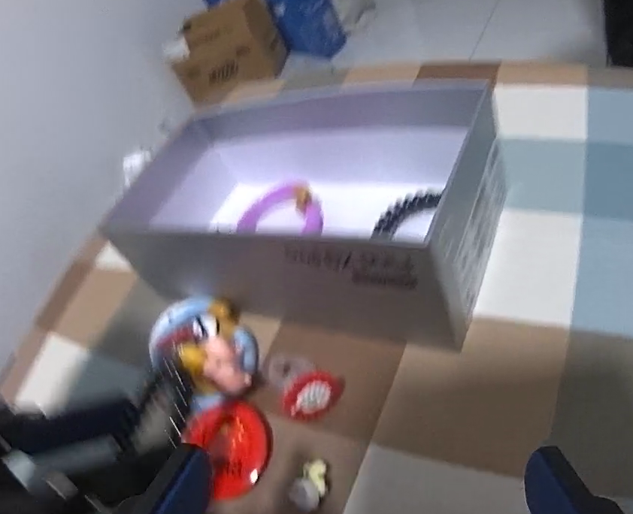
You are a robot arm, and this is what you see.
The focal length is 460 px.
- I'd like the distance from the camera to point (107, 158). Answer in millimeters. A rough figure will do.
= 1102
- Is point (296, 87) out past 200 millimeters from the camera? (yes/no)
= yes
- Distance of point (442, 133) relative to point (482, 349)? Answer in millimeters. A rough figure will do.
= 103
